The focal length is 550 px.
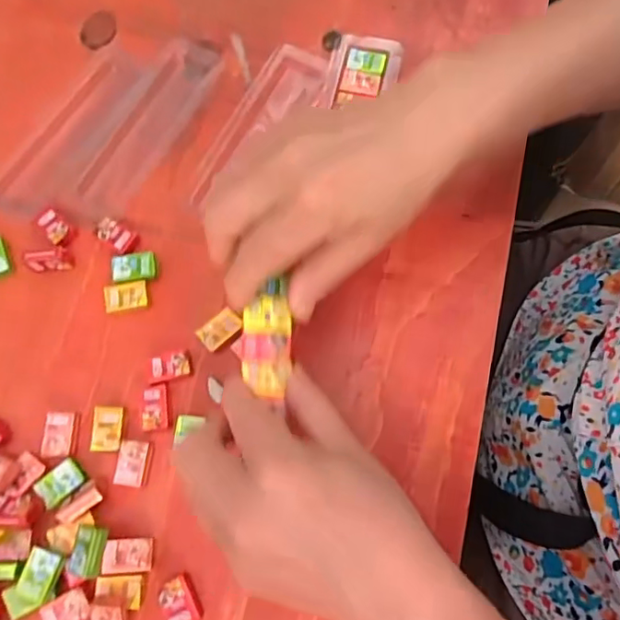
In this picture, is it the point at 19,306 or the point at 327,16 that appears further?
the point at 327,16

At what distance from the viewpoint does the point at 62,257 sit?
356 millimetres

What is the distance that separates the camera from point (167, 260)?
36.0 centimetres

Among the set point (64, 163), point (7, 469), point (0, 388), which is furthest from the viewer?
point (64, 163)

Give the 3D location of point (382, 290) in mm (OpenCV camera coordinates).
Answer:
(47, -11, 343)

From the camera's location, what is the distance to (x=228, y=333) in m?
0.337

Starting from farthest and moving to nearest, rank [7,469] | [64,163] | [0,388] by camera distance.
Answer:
[64,163] → [0,388] → [7,469]

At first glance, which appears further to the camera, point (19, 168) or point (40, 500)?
point (19, 168)

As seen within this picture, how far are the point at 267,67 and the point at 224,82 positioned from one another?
0.031m

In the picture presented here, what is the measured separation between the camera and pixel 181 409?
13.02 inches

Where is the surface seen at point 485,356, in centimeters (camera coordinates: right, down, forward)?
(10.5, 2.9, 31.9)

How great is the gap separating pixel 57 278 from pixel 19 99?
0.444 ft

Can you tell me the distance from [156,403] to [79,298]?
0.088 metres

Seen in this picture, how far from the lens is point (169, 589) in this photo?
0.968 ft

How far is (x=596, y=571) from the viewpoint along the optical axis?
304mm

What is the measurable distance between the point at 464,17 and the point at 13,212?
33.0 centimetres

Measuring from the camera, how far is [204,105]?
39.0 cm

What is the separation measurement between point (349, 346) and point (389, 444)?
0.064 m

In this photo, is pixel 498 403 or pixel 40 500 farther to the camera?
pixel 498 403

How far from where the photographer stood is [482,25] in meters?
0.386

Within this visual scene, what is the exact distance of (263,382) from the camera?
0.937 ft

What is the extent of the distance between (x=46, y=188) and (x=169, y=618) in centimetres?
27.3

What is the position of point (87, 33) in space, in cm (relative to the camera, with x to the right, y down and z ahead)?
(-15.4, -19.3, 41.9)
